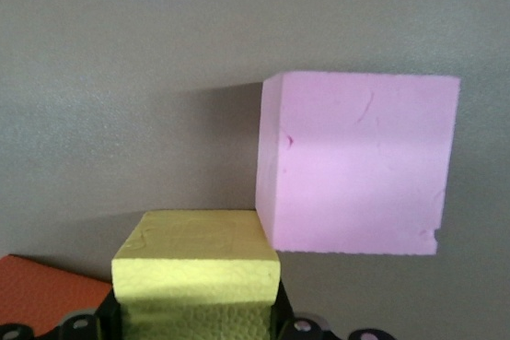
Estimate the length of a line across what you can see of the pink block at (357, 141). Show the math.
Actual span ≈ 6.2 cm
Endpoints: (353, 253), (360, 73)
Apparent span = √((360 - 353)² + (253 - 73)²) = 180 px
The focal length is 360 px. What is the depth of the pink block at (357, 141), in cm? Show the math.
Depth = focal length × actual span / apparent span = 360 × 6.2 / 180 = 12.4 cm
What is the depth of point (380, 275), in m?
0.192
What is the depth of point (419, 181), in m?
0.123
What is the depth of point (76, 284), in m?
0.181
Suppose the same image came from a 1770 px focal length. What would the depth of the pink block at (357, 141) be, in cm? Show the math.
Depth = focal length × actual span / apparent span = 1770 × 6.2 / 180 = 61.0 cm
